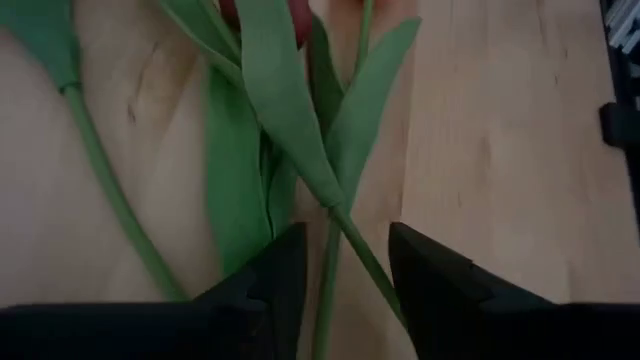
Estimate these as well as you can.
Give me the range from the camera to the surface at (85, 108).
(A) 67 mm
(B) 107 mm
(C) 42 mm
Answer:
(B)
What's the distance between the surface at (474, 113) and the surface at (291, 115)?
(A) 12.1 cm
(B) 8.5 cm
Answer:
(A)
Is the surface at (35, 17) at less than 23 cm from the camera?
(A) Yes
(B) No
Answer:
(A)
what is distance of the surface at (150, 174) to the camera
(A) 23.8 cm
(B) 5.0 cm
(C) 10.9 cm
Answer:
(C)
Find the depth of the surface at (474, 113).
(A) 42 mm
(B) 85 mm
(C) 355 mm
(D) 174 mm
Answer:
(D)
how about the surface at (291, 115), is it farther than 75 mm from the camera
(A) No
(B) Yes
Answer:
(B)
